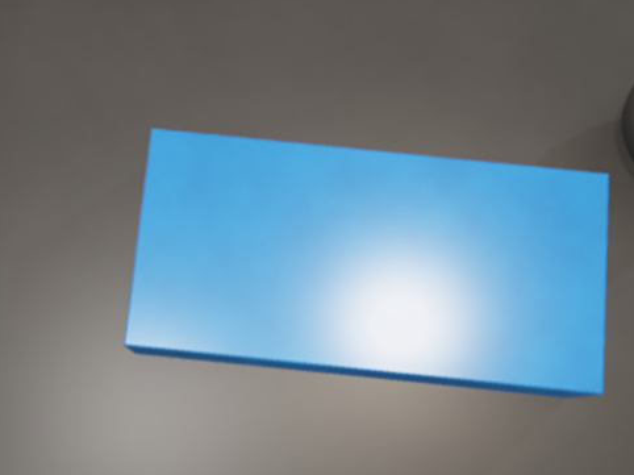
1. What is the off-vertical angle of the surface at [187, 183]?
90°.
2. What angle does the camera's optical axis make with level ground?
77°.
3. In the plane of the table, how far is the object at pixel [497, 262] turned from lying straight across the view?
5°.
